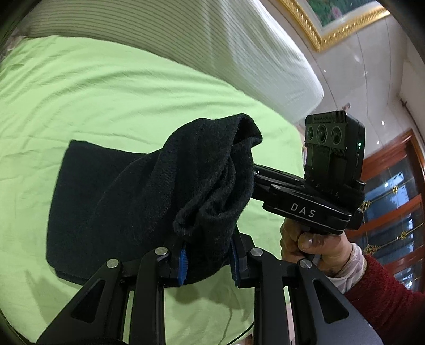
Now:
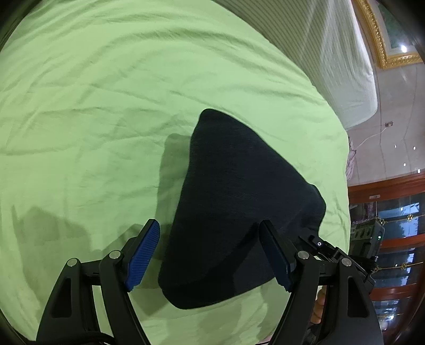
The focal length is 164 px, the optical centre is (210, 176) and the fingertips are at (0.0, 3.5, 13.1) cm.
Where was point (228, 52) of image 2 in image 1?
[125, 85]
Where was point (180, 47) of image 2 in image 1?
[85, 94]
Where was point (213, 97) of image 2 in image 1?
[108, 128]
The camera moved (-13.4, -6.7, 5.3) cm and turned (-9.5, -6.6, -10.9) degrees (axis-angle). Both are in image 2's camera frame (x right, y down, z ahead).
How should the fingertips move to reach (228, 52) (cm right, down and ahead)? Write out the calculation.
Same point in image 1: (125, 85)
Lens distortion: too large to triangulate
Depth by eye: about 21.4 cm
Right of the camera: about 3.0 cm
Down from the camera: about -20.9 cm
From the fingertips = (right, down, depth) - fingertips = (3.0, -20.9, 21.4) - (0.0, 3.5, 13.1) = (3.0, -24.4, 8.3) cm
If I closed now, would that point be between the fingertips? no
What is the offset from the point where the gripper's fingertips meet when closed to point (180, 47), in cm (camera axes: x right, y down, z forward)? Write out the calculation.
Same point in image 1: (85, 94)
Lens distortion: too large to triangulate
Depth by eye: about 16.7 cm
Right of the camera: about -4.1 cm
Down from the camera: about -17.5 cm
From the fingertips = (right, down, depth) - fingertips = (-4.1, -17.5, 16.7) - (0.0, 3.5, 13.1) = (-4.1, -21.0, 3.6) cm
If I closed now, would that point be between the fingertips? no
